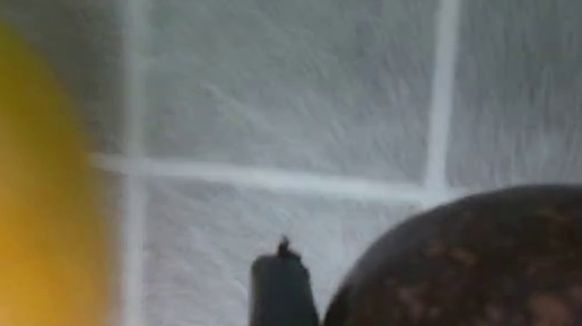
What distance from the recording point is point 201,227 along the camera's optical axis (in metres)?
0.171

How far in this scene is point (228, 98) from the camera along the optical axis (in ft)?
0.536

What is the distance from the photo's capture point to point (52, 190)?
0.132 meters

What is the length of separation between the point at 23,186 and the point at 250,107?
0.046 metres

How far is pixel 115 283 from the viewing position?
176 mm

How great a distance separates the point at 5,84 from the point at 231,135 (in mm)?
45

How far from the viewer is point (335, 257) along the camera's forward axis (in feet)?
0.556

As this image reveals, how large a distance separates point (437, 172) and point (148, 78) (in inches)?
1.87

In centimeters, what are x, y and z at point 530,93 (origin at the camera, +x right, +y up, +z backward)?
(3.5, 1.1, -15.8)

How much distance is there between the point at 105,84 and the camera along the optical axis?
0.165 meters

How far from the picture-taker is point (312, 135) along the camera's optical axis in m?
0.164

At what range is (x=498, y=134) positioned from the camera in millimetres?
161

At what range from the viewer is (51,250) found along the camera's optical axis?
0.131 m

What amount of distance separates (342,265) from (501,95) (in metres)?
0.037

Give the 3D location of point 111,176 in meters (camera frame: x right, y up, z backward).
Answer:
(-0.030, -0.002, -0.170)

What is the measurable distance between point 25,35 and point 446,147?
69mm

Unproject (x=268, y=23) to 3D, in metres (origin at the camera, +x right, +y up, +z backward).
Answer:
(-0.003, 0.022, -0.159)
